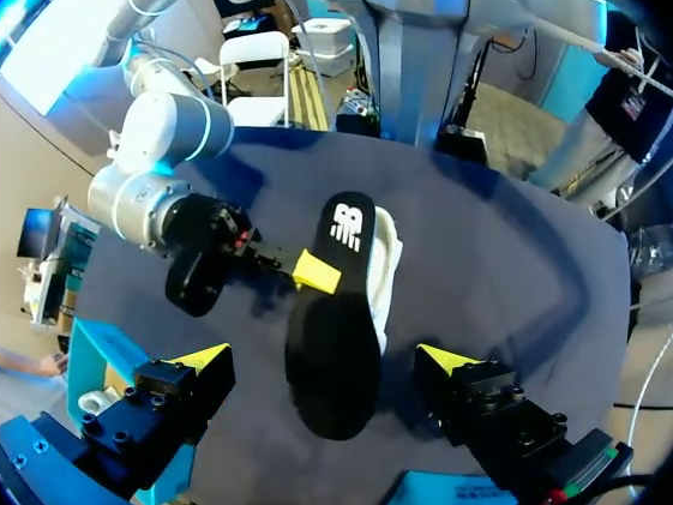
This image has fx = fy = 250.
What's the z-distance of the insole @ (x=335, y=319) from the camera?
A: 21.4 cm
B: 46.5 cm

A

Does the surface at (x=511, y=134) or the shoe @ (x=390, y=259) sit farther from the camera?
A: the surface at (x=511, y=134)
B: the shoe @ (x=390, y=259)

A

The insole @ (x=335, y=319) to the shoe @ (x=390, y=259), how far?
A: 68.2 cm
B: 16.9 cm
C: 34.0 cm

B

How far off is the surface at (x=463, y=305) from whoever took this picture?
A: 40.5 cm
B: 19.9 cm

A

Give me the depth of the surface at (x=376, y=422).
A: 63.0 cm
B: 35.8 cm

B

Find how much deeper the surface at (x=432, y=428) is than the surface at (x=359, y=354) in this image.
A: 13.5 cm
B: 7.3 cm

A

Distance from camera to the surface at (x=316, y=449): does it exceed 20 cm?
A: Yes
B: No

A

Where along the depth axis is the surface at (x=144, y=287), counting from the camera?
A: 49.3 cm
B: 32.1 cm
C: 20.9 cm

A

